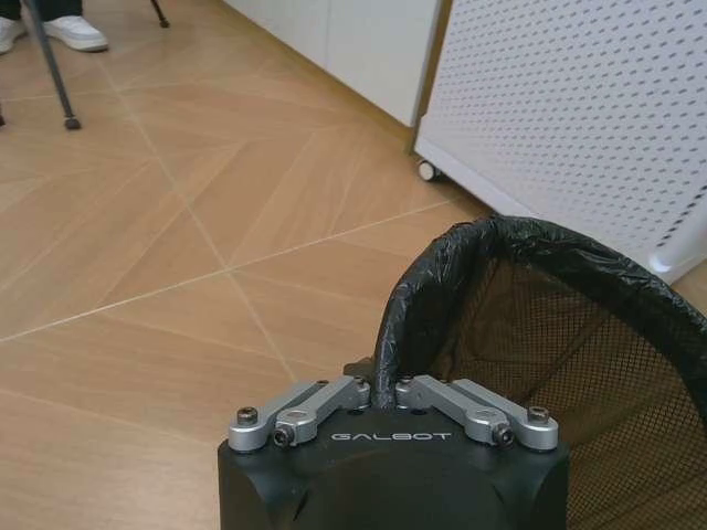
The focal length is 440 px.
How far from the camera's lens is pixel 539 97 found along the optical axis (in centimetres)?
71.5

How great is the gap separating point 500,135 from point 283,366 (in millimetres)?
568

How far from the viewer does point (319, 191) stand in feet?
3.04

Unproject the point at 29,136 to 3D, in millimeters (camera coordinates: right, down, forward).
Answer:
(-747, -313, 992)

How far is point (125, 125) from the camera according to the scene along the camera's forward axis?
1.06 metres

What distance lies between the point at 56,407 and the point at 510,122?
2.682 ft

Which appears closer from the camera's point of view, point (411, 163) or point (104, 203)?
point (104, 203)

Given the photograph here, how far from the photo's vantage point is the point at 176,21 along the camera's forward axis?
169.8 centimetres

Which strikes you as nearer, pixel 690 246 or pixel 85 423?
pixel 85 423

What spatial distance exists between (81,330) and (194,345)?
0.540ft

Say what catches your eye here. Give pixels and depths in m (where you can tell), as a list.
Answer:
- bin [558, 330]
- white appliance [574, 105]: 0.670 m

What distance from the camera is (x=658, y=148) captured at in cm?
59.5

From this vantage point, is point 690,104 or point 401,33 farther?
point 401,33

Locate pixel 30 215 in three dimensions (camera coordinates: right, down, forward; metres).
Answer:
(-0.595, -0.104, 0.792)

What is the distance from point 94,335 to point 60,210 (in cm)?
33.6

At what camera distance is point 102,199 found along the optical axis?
2.776ft

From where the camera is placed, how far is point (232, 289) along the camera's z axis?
705 mm

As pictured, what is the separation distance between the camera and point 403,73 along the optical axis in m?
1.00
